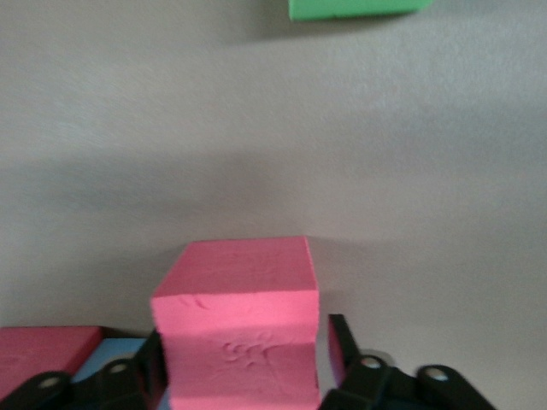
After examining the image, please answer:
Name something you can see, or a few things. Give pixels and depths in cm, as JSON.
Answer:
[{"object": "red block", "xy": [236, 300], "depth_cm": 11.8}]

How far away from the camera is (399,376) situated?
0.362ft

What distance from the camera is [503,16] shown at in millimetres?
148

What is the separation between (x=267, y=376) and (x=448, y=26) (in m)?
0.17

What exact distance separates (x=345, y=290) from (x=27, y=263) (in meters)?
0.18

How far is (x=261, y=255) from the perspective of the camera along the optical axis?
0.15 m

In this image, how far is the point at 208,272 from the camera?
5.37 inches

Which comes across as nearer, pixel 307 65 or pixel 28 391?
pixel 28 391

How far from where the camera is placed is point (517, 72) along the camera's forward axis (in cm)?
15.4

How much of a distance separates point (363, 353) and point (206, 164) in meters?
0.11

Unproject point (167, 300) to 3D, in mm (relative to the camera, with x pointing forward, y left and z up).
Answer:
(119, 39, -34)

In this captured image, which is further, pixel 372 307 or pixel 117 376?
pixel 372 307

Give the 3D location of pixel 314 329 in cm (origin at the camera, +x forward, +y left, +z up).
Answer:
(12.1, -1.4, -4.5)

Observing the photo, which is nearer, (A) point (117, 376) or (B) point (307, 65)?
(A) point (117, 376)

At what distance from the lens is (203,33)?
152 millimetres

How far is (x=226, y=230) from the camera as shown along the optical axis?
173 mm

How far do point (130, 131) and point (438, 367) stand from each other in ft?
0.53

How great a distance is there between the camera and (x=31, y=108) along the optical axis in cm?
16.1
